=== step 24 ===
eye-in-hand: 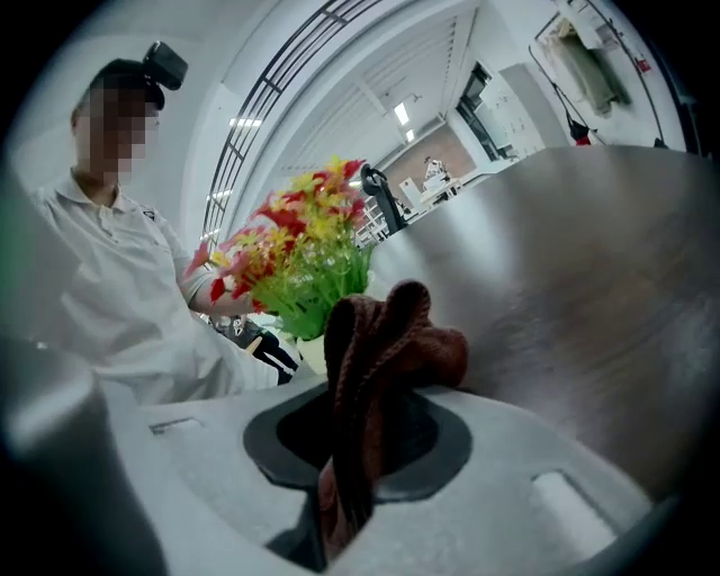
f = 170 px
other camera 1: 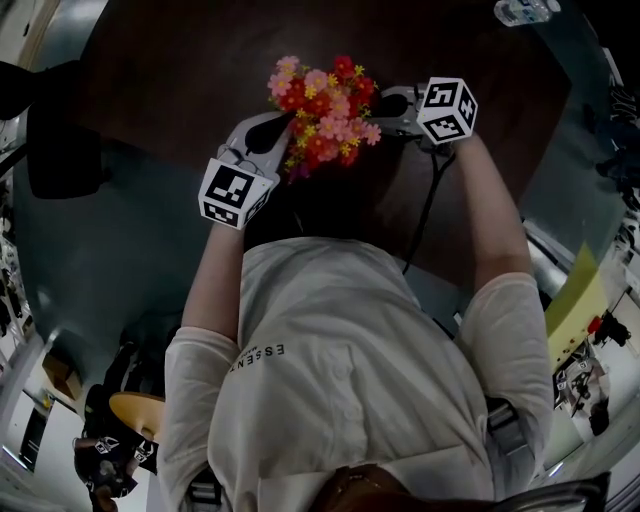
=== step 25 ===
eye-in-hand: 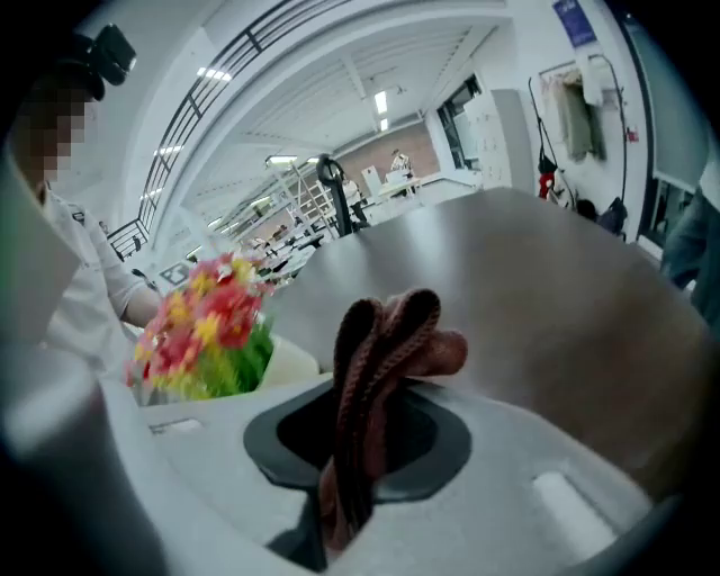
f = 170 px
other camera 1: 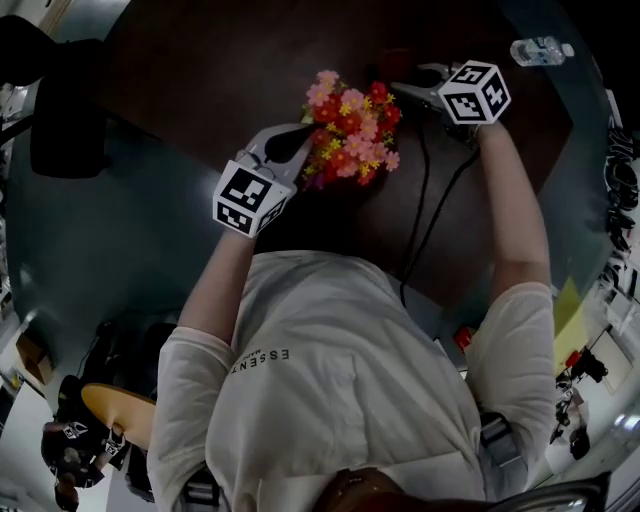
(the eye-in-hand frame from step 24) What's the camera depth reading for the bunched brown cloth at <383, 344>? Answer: I'd estimate 81 mm.
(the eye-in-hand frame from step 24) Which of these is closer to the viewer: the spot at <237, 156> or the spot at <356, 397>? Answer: Looks like the spot at <356, 397>.
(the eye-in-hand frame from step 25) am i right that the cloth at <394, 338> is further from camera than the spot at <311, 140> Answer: no
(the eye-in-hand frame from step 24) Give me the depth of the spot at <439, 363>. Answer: The spot at <439, 363> sits about 79 mm away.
